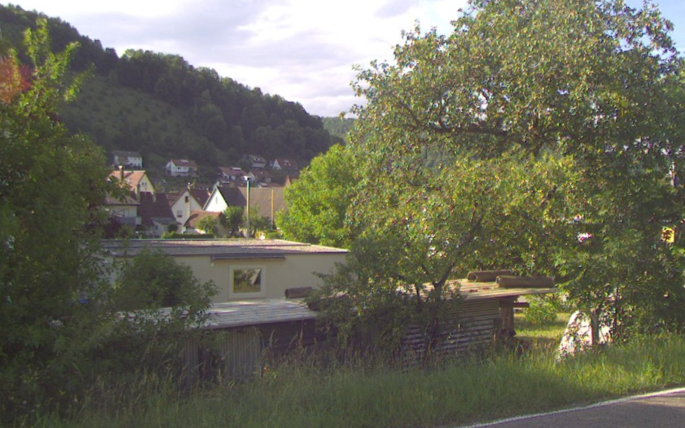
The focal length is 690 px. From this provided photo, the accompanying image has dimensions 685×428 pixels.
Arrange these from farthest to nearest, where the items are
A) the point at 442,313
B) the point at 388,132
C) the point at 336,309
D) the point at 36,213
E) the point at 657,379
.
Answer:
the point at 388,132, the point at 442,313, the point at 336,309, the point at 657,379, the point at 36,213

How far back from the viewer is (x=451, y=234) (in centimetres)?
883

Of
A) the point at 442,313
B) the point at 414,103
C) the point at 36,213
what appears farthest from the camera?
the point at 414,103

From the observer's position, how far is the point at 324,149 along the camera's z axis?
4513 centimetres

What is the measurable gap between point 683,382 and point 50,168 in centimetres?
703

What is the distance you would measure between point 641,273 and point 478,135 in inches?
161

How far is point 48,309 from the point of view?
21.4 feet

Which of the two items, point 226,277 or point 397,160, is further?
point 226,277

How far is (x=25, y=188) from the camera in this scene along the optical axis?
6.83m

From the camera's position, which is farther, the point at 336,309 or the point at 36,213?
the point at 336,309

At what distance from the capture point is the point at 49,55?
7.37 meters

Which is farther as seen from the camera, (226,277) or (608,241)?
(226,277)

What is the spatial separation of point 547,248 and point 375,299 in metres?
6.72

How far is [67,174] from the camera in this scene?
640 cm

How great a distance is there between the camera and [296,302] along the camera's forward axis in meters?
9.67

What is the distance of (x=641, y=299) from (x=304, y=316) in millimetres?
5580

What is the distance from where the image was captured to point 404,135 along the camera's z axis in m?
14.3

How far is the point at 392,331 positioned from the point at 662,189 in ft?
22.5

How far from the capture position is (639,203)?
1144 cm

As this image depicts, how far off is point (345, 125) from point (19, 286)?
7875 millimetres

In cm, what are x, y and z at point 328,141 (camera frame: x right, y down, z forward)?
(-94, -459, 4590)

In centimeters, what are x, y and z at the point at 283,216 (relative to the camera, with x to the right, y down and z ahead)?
(-372, 17, 4342)

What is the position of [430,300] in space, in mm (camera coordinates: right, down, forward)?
(1237, 1180, 9766)
